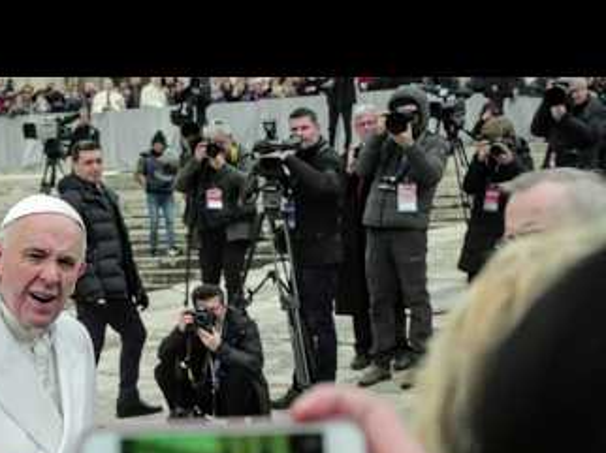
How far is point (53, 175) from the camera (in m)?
13.801
